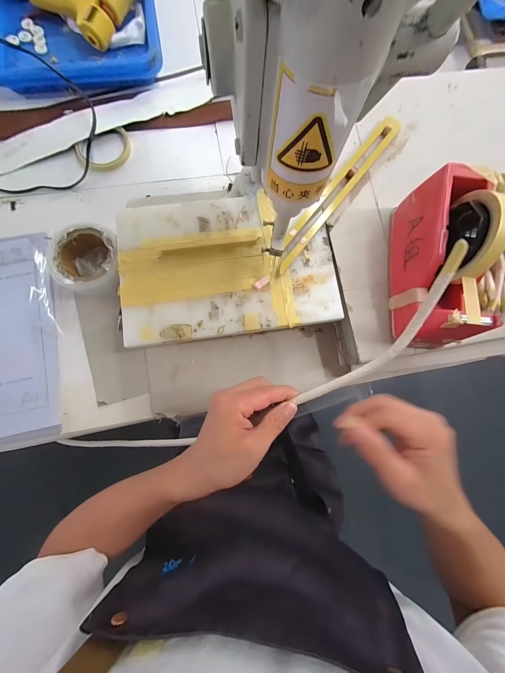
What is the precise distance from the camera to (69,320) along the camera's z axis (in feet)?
1.296

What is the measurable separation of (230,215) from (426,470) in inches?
14.77

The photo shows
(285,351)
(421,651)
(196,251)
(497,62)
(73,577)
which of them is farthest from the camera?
(497,62)

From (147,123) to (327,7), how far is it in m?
0.459

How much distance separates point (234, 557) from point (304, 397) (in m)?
0.177

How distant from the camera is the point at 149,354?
394 millimetres

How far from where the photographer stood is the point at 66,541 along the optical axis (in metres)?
0.277

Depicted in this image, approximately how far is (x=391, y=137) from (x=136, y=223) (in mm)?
407

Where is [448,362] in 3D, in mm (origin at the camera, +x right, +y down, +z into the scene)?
(343, 46, 451)

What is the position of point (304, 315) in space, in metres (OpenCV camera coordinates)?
(0.072, -0.029, 0.356)

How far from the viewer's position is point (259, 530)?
12.26 inches

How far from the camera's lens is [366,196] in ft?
1.264

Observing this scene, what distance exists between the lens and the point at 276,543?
11.27 inches

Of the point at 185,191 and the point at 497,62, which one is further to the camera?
the point at 497,62

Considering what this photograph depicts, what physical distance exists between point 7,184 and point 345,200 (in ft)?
1.754

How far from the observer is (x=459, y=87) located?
1.375 ft

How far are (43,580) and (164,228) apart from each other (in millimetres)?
411

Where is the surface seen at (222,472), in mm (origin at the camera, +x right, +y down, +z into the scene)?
(-27, 124, 235)

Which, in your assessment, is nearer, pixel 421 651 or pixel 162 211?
pixel 421 651

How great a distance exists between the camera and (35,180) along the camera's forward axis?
418 mm

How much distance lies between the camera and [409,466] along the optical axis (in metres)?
0.226

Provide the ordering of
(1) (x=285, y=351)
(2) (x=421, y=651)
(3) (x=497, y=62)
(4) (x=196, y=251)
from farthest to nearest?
(3) (x=497, y=62), (1) (x=285, y=351), (4) (x=196, y=251), (2) (x=421, y=651)

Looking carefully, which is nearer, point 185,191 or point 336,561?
point 336,561
